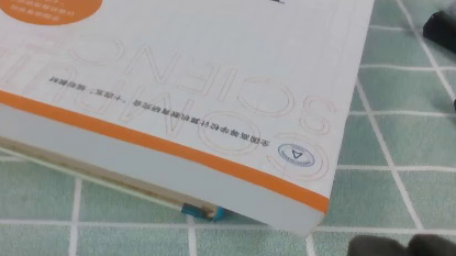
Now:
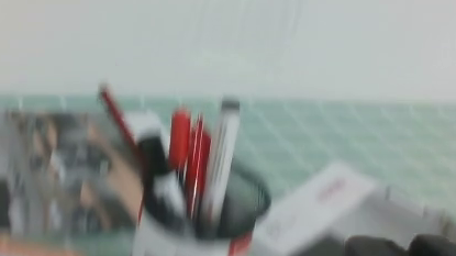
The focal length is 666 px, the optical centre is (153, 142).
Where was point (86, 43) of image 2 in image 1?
out of view
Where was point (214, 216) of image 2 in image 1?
out of view
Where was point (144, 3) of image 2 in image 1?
out of view
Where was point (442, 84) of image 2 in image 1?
out of view
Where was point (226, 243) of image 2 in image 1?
out of view
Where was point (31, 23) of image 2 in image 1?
out of view
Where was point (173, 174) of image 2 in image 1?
out of view
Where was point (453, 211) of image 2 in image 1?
out of view
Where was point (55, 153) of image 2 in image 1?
out of view
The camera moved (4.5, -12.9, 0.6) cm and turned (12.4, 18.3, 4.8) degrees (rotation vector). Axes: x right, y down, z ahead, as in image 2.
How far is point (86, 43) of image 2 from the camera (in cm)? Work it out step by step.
In image 1: out of view, so can't triangulate
Estimated depth ≈ 75.2 cm
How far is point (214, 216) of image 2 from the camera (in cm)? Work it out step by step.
In image 1: out of view, so can't triangulate
Estimated depth ≈ 44.4 cm
